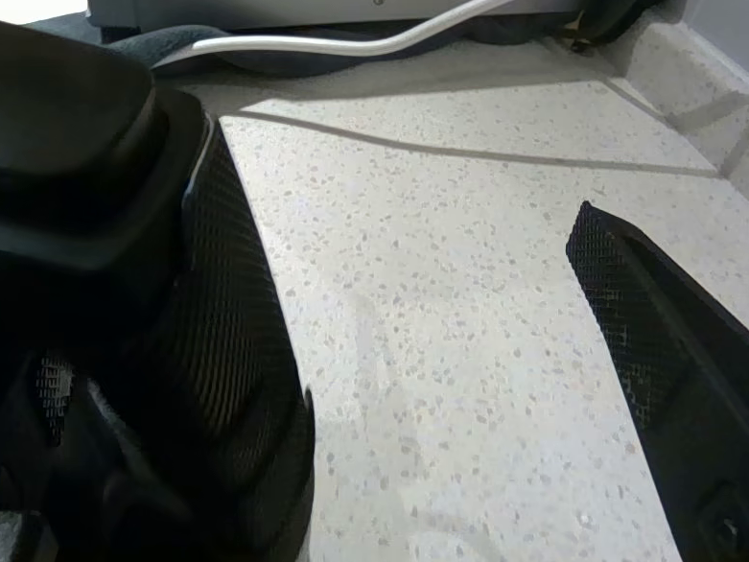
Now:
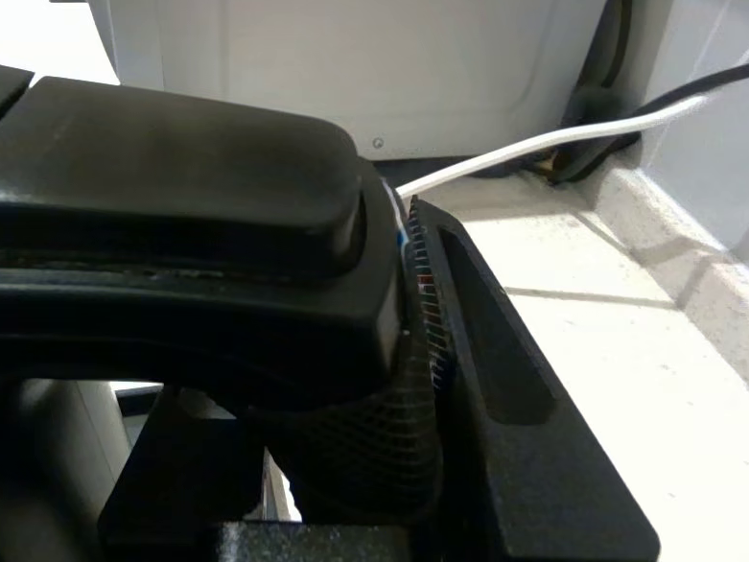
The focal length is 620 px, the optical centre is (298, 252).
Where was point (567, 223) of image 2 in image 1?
[594, 90]
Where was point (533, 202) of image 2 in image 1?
[556, 69]
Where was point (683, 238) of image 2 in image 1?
[733, 94]
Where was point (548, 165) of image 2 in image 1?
[573, 26]
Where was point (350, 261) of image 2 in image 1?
on the gripper
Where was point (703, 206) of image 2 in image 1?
out of view
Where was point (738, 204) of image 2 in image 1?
out of view
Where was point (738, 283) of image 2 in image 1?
out of view
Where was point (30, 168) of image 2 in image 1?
on the gripper
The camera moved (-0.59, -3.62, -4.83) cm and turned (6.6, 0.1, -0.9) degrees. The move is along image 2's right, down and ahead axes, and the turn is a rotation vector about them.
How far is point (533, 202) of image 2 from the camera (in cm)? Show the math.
Same point in image 1: (556, 69)
Lens distortion: small
Corrected for the turn = (556, 69) rotated by (-6.6, -0.1, 0.9) degrees = (550, 148)
Parallax in y = 148 - 202 = -54 px
Pixels from centre = 148 - 252 = -104 px
Depth = (focal length * move down - pixels from centre * move ahead) / parallax = (620 * (-3.62) - (-104) * (-4.83)) / (-54) = (-2244.4 - 502.32) / (-54) = -2746.72 / (-54) = 50.9 cm
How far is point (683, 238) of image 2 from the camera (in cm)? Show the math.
Same point in image 1: (733, 94)
Lens distortion: small
Corrected for the turn = (733, 94) rotated by (-6.6, -0.1, 0.9) degrees = (724, 175)
Parallax in y = 175 - 238 = -63 px
Pixels from centre = 175 - 252 = -77 px
Depth = (focal length * move down - pixels from centre * move ahead) / parallax = (620 * (-3.62) - (-77) * (-4.83)) / (-63) = (-2244.4 - 371.91) / (-63) = -2616.31 / (-63) = 41.5 cm
